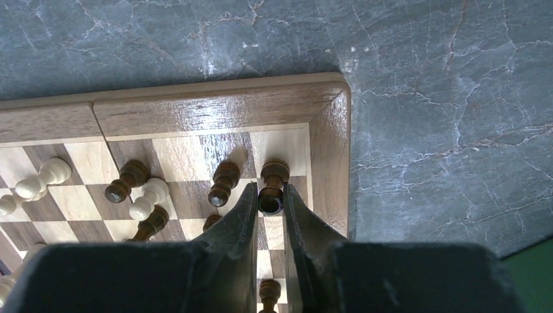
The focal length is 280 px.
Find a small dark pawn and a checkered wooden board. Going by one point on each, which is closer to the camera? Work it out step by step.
Small dark pawn: at (133, 173), depth ≈ 16.7 cm
Checkered wooden board: at (72, 216), depth ≈ 20.2 cm
Depths: 16.7 < 20.2
Closer to the camera: small dark pawn
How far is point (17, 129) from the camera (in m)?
0.171
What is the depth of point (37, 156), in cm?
17.9
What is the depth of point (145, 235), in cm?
17.2
